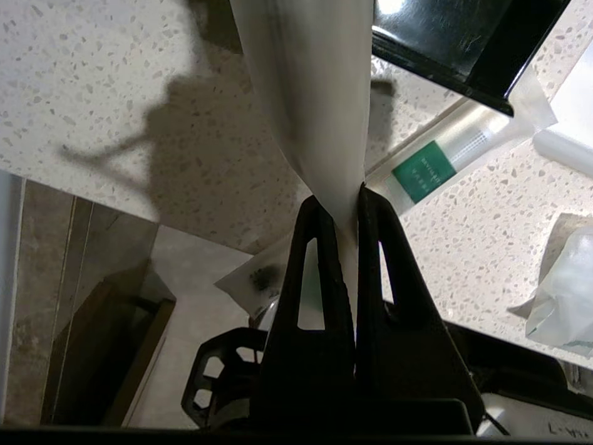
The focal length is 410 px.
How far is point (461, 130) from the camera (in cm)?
22.6
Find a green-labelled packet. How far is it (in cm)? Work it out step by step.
Position in the image: (442, 163)
Edge pixels: (402, 187), (445, 156)
Size in the image = √((445 - 402)² + (187 - 156)²) = 53 px
Physical size ≈ 2.8 cm
Depth = focal length × physical size / size in the image = 410 × 2.8 / 53 = 21.7 cm
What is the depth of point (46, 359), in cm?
64.3
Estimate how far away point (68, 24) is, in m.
0.20
